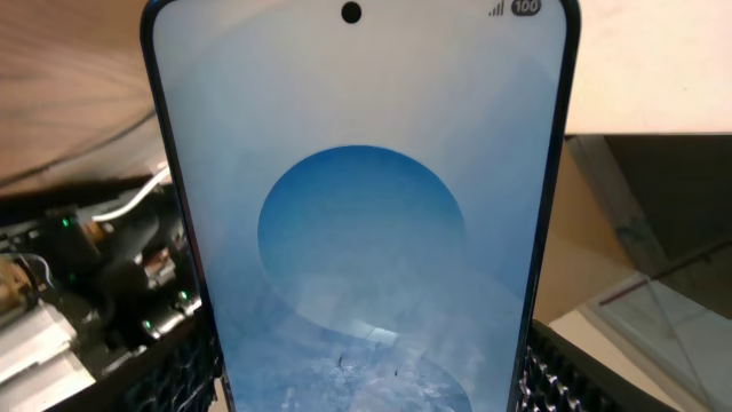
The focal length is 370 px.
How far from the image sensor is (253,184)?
77 mm

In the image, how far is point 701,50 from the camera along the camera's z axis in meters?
0.437

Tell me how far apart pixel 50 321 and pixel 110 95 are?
0.282 m

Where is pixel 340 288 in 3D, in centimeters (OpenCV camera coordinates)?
(-0.7, 1.9, 8.5)

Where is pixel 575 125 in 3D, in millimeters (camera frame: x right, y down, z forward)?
(456, -178, 812)

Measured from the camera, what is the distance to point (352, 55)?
6.7cm

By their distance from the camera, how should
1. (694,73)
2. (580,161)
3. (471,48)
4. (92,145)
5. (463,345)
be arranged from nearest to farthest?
1. (471,48)
2. (463,345)
3. (92,145)
4. (694,73)
5. (580,161)

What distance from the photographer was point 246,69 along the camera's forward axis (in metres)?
0.069

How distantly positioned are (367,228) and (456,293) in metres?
0.026

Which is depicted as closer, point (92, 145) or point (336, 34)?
point (336, 34)

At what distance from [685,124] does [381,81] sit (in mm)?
642

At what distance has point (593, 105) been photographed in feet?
2.337

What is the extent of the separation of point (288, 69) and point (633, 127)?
741 mm

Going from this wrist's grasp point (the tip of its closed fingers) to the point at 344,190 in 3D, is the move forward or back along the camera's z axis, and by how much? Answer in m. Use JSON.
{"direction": "back", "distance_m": 0.019}

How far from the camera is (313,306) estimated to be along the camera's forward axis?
0.286 feet

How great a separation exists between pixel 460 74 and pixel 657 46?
0.597 meters

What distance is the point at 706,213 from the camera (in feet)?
2.412

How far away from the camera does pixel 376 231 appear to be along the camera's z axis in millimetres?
80

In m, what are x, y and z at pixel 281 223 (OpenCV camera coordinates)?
(-0.019, 0.004, 0.079)

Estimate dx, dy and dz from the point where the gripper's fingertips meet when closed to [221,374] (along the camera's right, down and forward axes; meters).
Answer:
(-0.037, 0.010, 0.001)

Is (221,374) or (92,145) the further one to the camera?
(92,145)

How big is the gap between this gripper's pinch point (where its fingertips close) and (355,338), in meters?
0.006

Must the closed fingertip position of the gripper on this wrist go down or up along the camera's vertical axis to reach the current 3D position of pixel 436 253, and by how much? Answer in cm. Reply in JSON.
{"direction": "up", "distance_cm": 2.3}

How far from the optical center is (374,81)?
0.069 m

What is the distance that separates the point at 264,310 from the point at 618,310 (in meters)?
2.984

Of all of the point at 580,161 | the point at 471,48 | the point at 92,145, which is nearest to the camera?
the point at 471,48

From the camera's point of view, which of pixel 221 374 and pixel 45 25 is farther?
pixel 45 25
